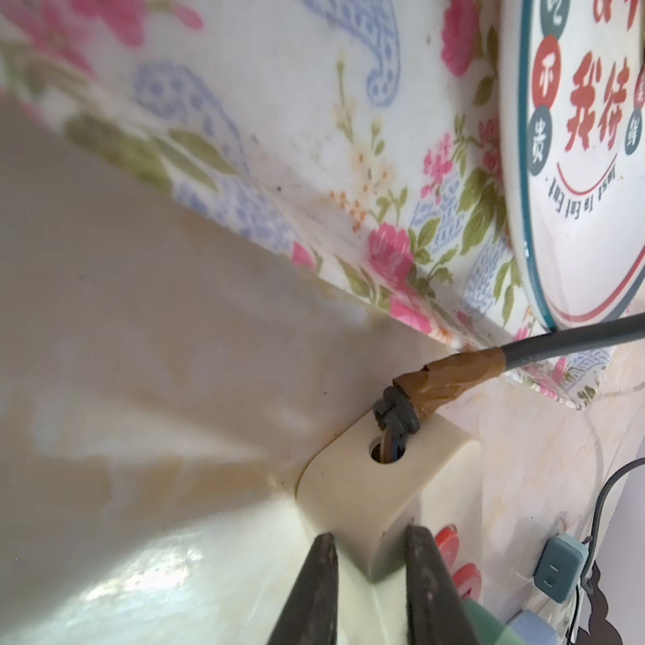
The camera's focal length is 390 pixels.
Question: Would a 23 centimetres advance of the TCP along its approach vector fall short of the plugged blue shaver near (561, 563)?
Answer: No

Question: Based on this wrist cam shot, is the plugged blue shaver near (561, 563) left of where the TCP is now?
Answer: No

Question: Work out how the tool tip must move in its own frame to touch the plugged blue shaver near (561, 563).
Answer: 16.5 centimetres right, 21.8 centimetres down, 14.9 centimetres forward

